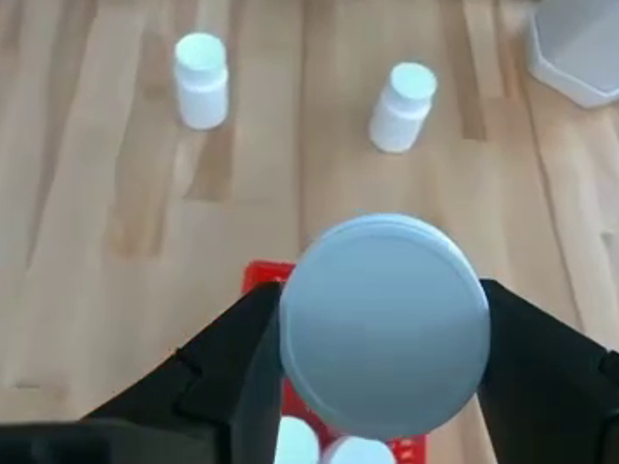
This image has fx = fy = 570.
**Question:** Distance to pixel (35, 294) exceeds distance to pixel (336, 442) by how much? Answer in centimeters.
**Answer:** roughly 8.4 centimetres

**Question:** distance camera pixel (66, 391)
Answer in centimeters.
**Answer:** roughly 36.4 centimetres

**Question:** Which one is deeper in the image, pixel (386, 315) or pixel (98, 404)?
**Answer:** pixel (98, 404)

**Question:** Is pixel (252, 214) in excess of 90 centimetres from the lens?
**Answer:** no

